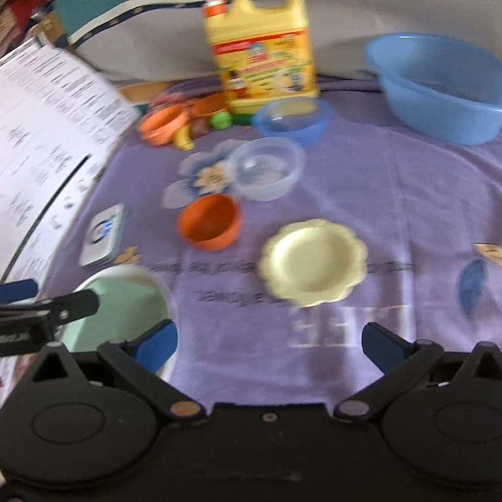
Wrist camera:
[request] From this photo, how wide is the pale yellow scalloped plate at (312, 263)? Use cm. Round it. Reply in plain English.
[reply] The breadth of the pale yellow scalloped plate at (312, 263) is about 11 centimetres.
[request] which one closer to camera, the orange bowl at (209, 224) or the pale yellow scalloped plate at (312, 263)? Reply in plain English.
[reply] Measured from the camera, the closer of the orange bowl at (209, 224) and the pale yellow scalloped plate at (312, 263) is the pale yellow scalloped plate.
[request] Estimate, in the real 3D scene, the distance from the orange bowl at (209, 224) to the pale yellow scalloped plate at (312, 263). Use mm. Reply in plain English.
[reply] The estimated distance from the pale yellow scalloped plate at (312, 263) to the orange bowl at (209, 224) is 123 millimetres.
